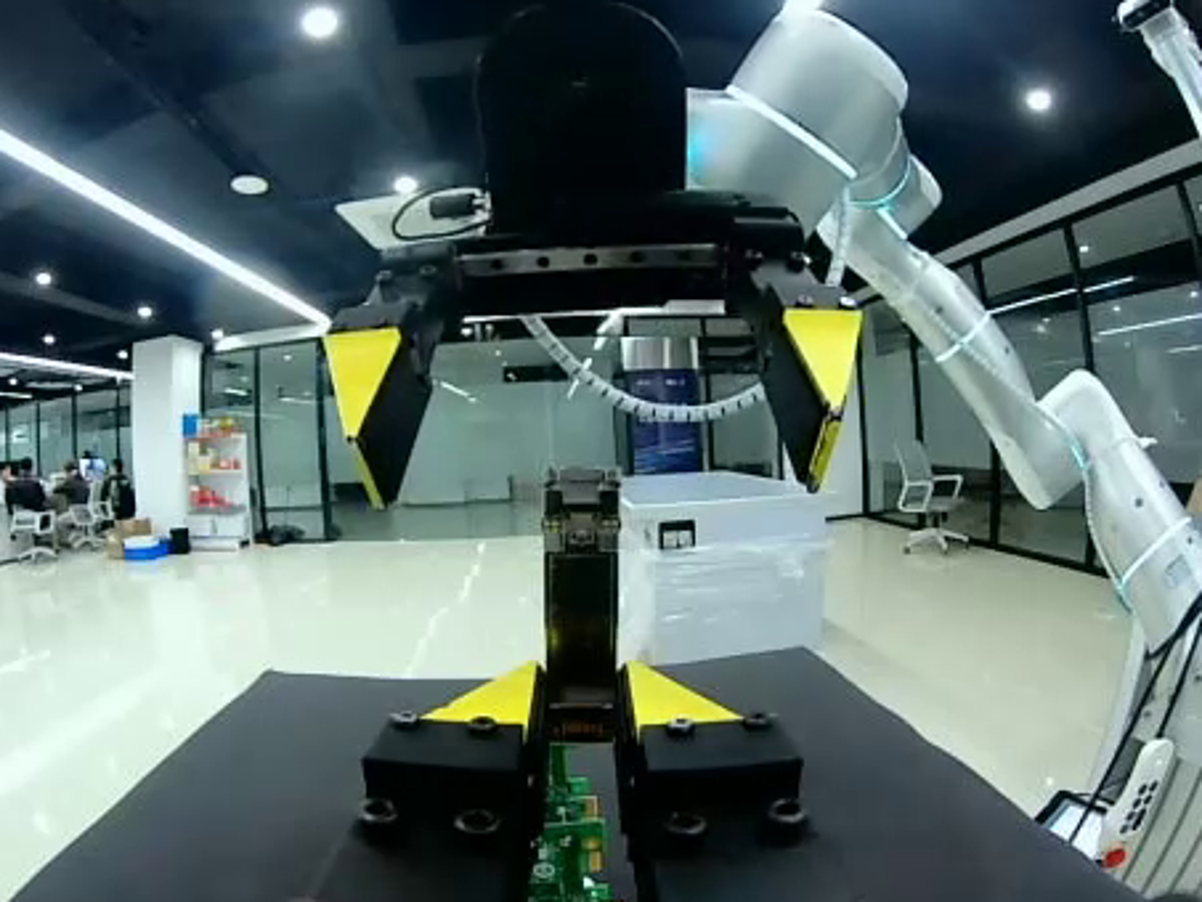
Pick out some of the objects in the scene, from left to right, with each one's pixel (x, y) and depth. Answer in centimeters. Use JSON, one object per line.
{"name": "white plastic box", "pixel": [715, 563], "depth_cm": 229.7}
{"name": "white office chair", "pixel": [927, 494], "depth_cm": 411.3}

